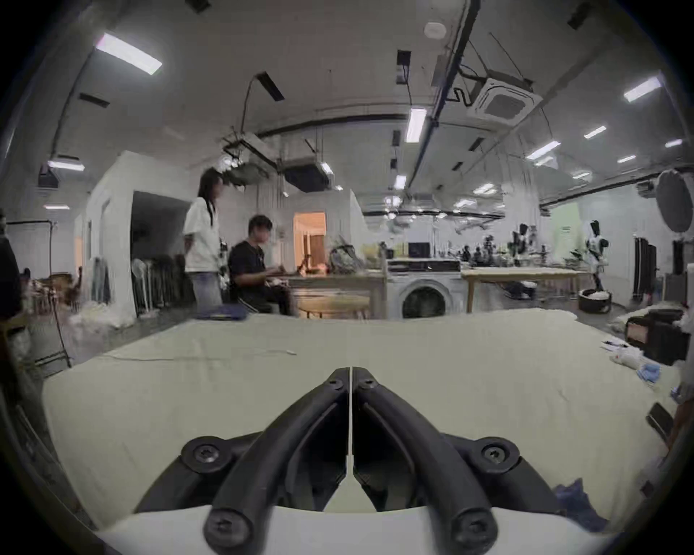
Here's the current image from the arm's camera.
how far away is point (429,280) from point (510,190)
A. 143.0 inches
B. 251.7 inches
B
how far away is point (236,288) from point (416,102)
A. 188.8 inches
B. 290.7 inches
A
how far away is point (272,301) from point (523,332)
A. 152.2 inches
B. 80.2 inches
B
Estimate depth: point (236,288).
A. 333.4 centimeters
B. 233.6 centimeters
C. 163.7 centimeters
C
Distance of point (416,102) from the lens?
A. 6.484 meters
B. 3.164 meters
B
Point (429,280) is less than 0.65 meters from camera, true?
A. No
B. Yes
A
